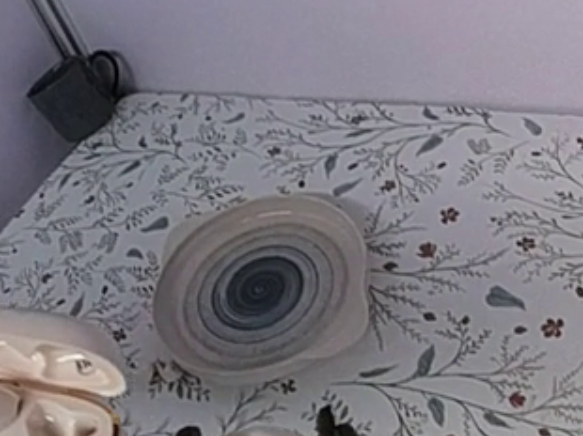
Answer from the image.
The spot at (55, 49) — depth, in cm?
83.1
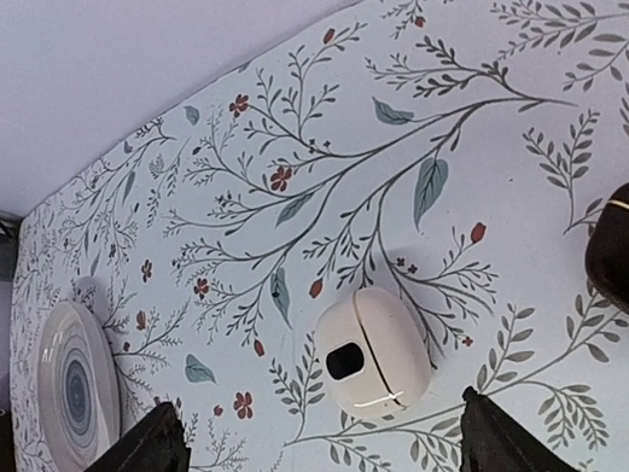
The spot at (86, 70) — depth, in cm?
27.5
